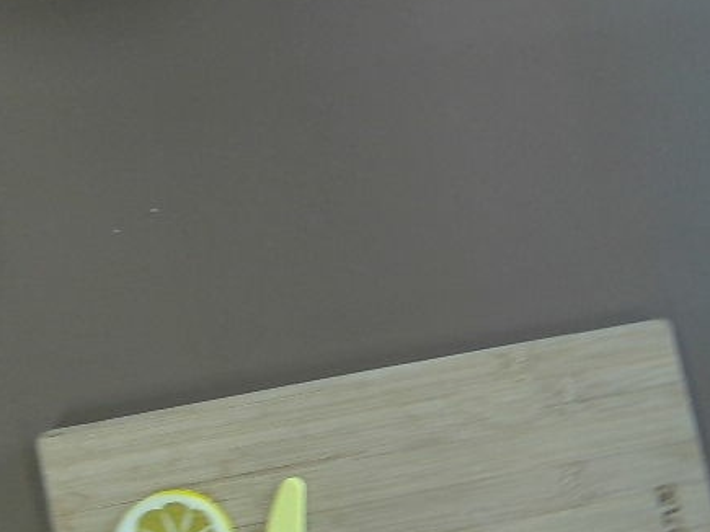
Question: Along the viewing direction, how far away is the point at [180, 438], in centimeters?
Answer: 34.2 cm

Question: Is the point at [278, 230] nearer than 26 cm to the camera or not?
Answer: No

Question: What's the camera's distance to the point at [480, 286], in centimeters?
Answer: 39.0 cm

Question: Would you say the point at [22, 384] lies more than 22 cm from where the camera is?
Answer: Yes

